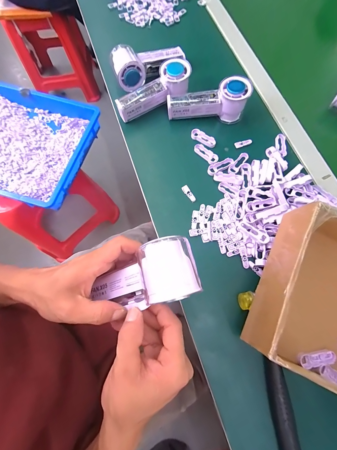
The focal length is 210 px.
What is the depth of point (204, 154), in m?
0.40
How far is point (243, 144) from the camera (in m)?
0.41
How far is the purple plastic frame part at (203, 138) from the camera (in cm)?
41.2
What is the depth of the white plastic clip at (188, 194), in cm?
37.6
